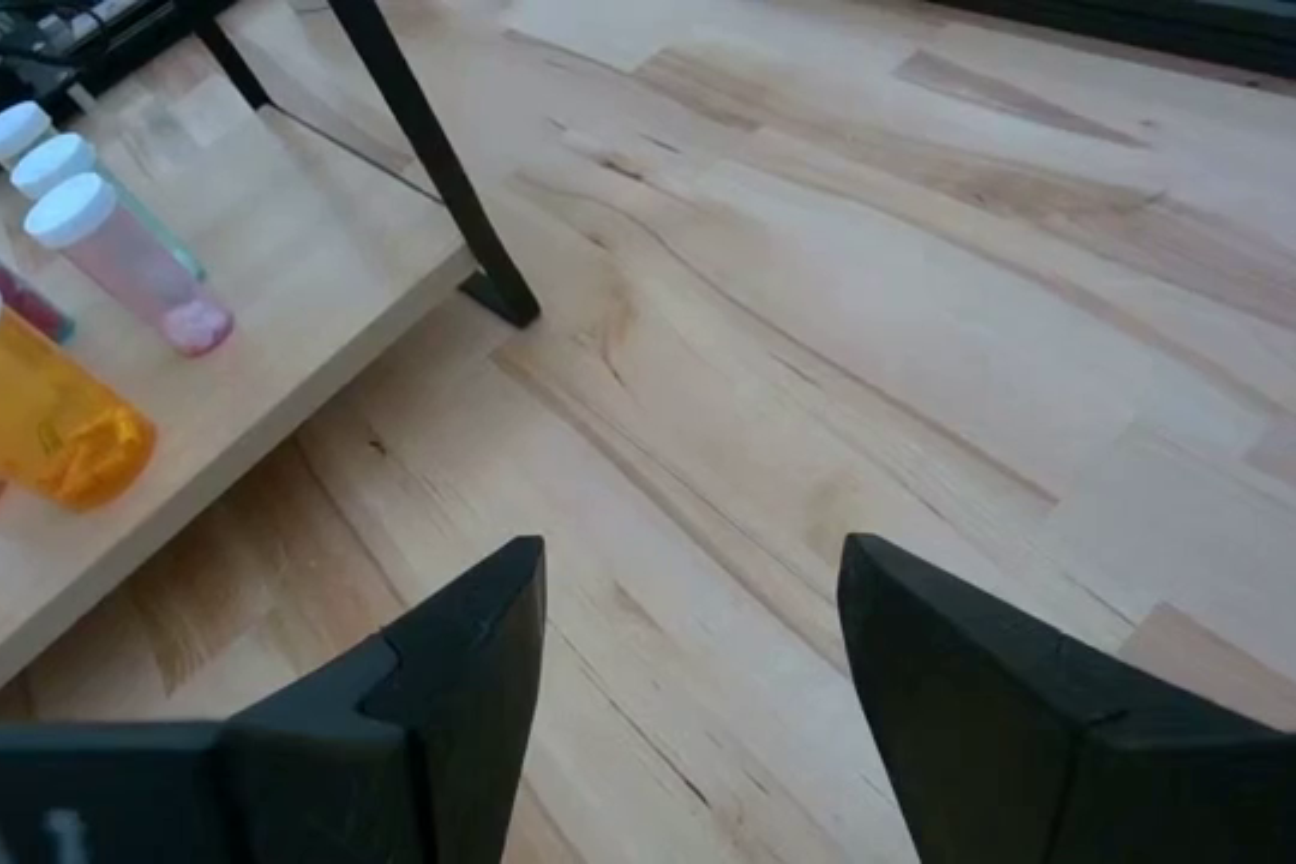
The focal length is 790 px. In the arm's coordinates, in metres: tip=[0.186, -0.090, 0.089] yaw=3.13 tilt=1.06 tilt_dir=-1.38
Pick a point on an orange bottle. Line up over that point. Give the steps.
Orange bottle: at (27, 394)
Where the gripper would land: (801, 765)
Offset right in the picture ≈ -0.194 m
Offset up in the picture ≈ 0.094 m
Picture right, in the arm's axes = (cos(yaw), sin(yaw)) = (cos(3.13), sin(3.13)) = (-1.000, 0.012)
Picture up, in the arm's axes = (-sin(yaw), cos(yaw)) = (-0.012, -1.000)
Move = offset right · picture right + offset up · picture up = -0.194 · (-1.000, 0.012) + 0.094 · (-0.012, -1.000) = (0.193, -0.096) m
New position = tip + move = (0.186, -0.090) + (0.193, -0.096) = (0.379, -0.186) m
Length of the move = √(0.193² + (-0.096)²) = 0.216 m
Lined up to begin with (within 0.02 m)? 0.216 ≥ 0.02, so no
